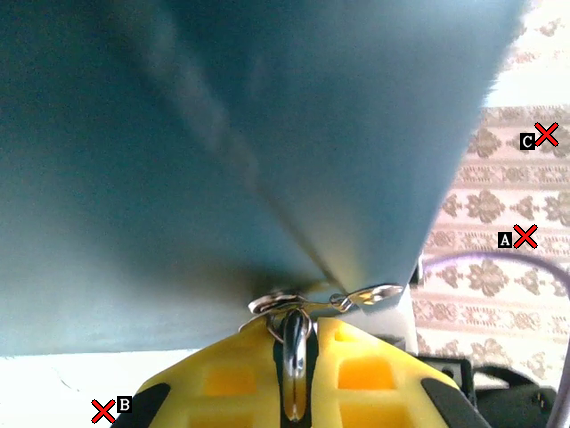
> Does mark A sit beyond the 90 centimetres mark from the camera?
No
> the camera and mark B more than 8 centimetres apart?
Yes
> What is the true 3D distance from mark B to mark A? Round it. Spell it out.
Seventy-three centimetres
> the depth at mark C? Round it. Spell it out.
Seventy centimetres
